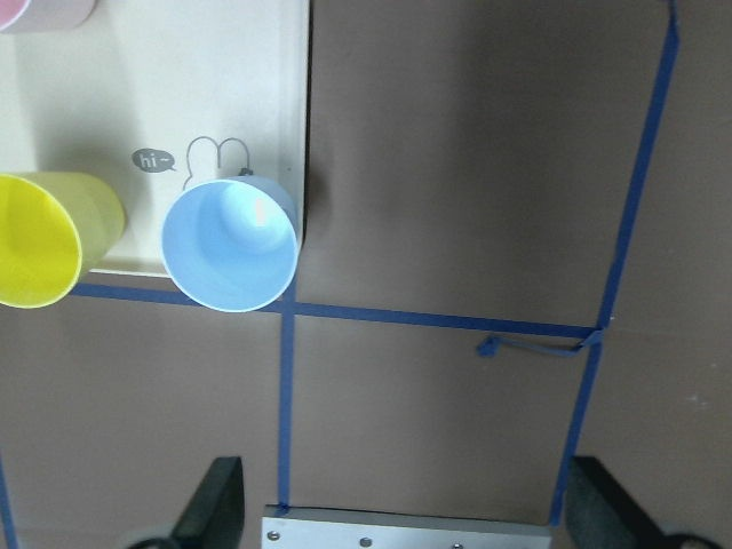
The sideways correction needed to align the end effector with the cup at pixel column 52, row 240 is 22.3 cm to the left.
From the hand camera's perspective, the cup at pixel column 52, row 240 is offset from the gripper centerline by 5.9 cm up.
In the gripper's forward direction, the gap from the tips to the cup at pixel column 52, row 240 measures 19.5 cm.
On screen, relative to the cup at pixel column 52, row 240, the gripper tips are lower.
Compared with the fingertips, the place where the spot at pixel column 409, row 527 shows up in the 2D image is lower.
